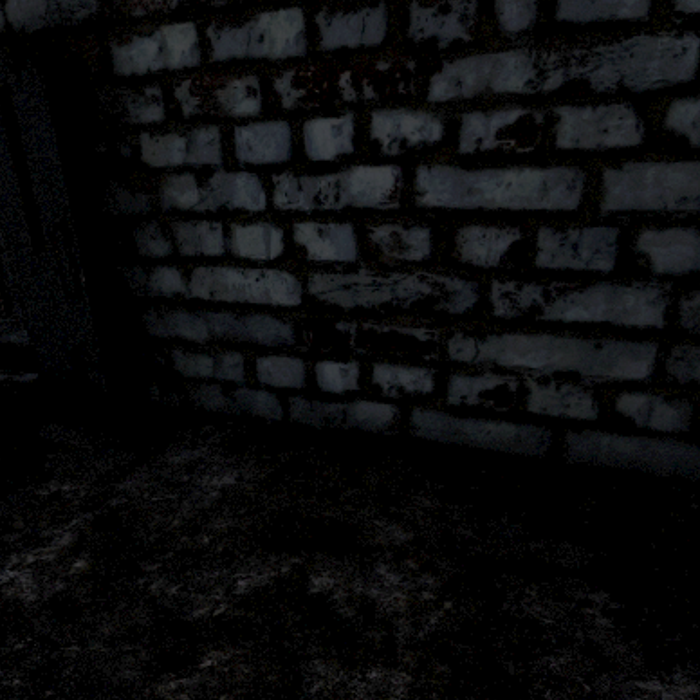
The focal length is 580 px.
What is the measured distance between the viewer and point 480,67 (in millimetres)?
2751

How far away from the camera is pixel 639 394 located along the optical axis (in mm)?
2848

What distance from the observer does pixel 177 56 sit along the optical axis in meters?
3.28

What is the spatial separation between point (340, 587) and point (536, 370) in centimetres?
154

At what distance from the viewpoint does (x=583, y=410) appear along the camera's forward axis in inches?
117

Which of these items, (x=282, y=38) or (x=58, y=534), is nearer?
(x=58, y=534)

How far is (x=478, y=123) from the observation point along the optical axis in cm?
281

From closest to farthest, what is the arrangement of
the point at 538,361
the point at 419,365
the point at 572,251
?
the point at 572,251 → the point at 538,361 → the point at 419,365

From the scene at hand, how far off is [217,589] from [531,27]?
2680 mm

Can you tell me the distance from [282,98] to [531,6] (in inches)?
48.2

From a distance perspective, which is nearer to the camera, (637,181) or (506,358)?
(637,181)

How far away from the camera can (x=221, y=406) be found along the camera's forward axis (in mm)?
3851

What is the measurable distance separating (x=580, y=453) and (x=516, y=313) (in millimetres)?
834

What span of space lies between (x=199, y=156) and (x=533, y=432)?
7.87ft

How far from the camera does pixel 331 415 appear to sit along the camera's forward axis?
355cm

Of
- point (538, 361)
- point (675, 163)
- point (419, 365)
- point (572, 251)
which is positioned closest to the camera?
point (675, 163)

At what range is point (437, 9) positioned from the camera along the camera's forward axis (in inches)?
109

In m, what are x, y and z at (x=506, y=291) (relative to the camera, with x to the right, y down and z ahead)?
(0.79, -0.28, 2.96)

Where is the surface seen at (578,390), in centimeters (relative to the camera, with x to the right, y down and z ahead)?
(117, 22, 295)

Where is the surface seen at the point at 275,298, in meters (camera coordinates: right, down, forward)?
(-0.44, -0.28, 3.47)

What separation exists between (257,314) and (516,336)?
1.53 m

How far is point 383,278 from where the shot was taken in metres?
3.18

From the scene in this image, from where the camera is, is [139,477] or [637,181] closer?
[637,181]
